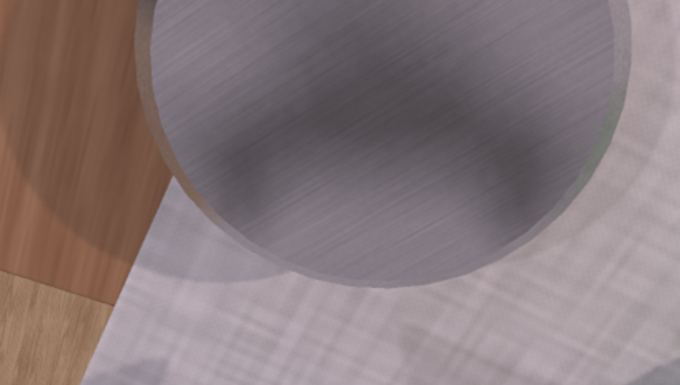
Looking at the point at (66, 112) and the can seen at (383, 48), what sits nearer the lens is the can seen at (383, 48).
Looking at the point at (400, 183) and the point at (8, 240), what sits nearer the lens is the point at (400, 183).
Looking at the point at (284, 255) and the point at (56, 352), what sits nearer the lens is the point at (284, 255).
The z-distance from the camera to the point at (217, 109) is 0.123 m.
